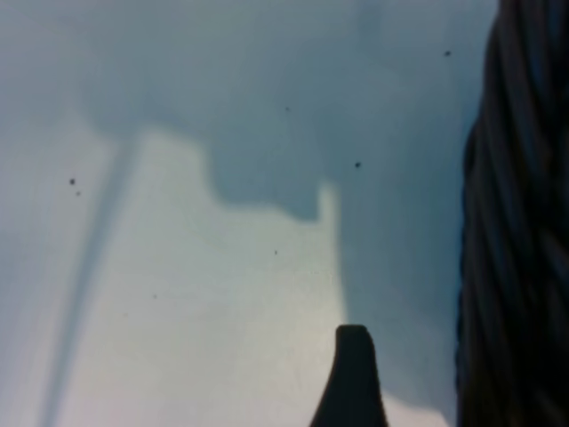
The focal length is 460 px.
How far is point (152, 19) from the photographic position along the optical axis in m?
0.132

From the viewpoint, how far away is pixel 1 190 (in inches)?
5.64

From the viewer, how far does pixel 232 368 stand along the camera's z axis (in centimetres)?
15.2

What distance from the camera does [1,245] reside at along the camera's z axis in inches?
5.77

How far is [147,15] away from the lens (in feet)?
0.434

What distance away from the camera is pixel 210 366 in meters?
0.153
